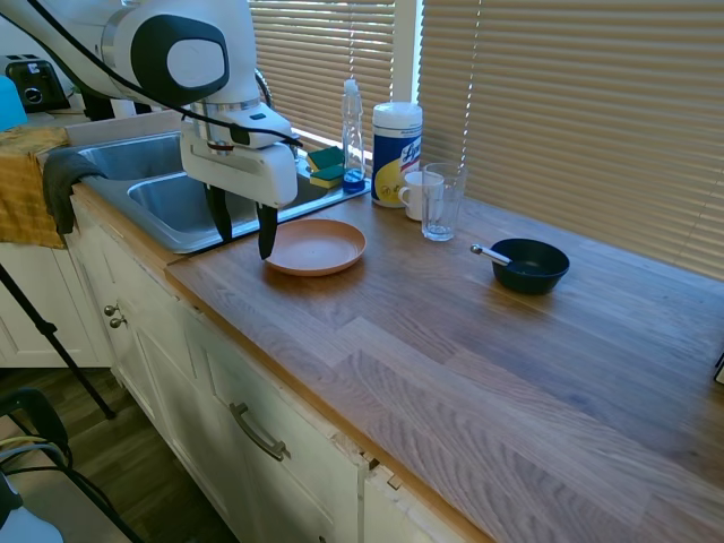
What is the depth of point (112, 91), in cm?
47.9
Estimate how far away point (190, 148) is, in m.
0.628
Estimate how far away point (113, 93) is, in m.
0.484
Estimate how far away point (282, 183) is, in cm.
55.7
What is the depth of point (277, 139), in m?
0.542
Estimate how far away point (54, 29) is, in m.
0.450
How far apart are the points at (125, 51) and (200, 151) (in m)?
0.197
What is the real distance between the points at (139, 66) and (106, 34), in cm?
5.5
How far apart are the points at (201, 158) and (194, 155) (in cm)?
1.7
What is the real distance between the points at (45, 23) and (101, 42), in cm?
5.7
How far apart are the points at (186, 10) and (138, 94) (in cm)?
9.7
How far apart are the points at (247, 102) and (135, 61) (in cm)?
14.0
